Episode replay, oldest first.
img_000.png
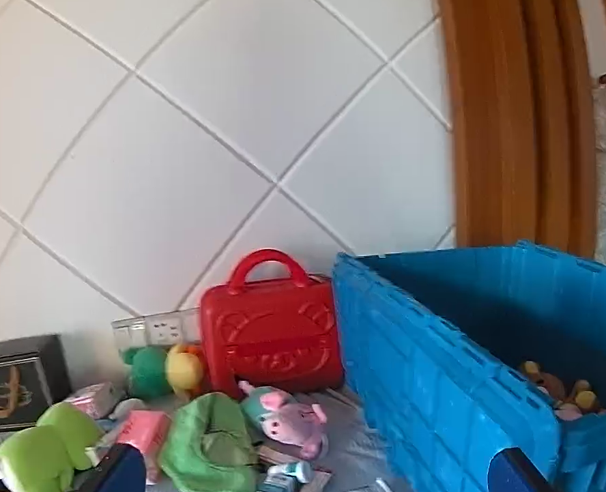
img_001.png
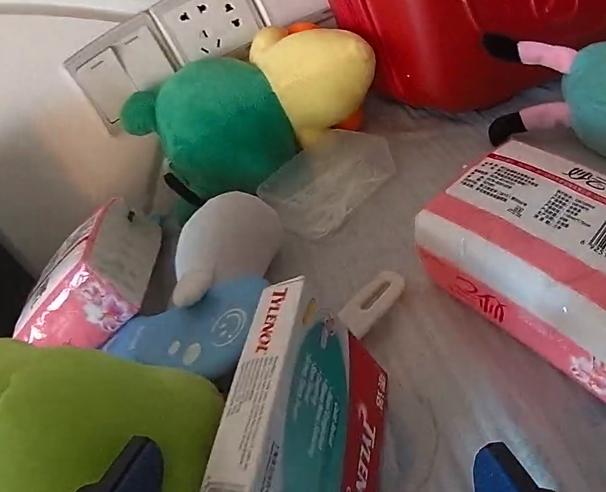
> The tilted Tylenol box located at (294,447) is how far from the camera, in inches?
Around 4 inches.
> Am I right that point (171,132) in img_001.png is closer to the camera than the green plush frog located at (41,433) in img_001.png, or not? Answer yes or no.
No.
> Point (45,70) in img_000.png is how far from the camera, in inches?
Around 30 inches.
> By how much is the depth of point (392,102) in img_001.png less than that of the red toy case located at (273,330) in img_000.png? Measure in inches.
17 inches.
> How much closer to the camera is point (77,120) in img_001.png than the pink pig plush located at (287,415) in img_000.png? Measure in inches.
12 inches.
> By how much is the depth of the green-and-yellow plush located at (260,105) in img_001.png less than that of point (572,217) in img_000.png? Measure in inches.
29 inches.
